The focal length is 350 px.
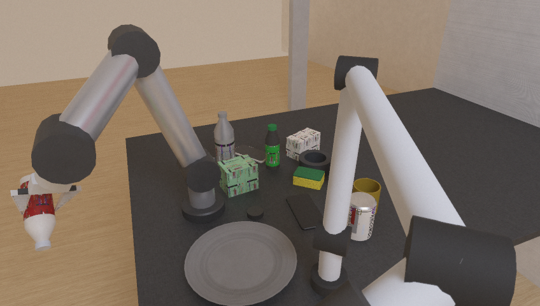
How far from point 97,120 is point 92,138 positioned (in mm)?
33

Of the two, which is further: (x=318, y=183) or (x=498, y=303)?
(x=318, y=183)

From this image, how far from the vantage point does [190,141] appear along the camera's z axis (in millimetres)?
866

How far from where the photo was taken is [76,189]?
2.525 feet

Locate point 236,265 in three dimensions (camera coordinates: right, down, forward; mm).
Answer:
(-80, 270, 828)

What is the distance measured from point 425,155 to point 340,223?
77.0cm

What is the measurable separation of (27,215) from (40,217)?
28mm

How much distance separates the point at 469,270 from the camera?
24.4cm

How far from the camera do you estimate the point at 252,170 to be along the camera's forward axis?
3.520 feet

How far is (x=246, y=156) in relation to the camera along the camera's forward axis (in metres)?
1.12

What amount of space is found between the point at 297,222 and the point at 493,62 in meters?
1.34

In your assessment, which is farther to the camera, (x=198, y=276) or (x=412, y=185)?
(x=198, y=276)

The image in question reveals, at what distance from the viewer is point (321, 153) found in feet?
4.00

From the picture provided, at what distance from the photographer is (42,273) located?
5.732 feet

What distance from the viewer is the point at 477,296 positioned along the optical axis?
243 millimetres

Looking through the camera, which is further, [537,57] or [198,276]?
[537,57]

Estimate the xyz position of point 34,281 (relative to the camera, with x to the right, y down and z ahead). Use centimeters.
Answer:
(-116.3, 63.2, 170.2)
